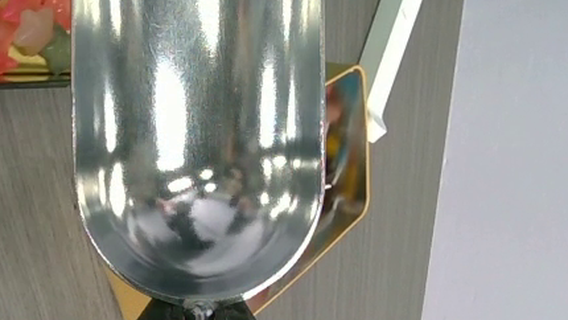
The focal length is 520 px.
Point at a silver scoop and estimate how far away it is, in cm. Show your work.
Position in the image: (198, 33)
Edges: (74, 111), (322, 111)
Size in pixels = 322 − 74 = 248 px
True size ≈ 5.4 cm
Depth = focal length × true size / size in pixels = 520 × 5.4 / 248 = 11.3 cm
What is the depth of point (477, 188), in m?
0.556
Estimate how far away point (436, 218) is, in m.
0.604
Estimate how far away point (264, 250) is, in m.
0.115
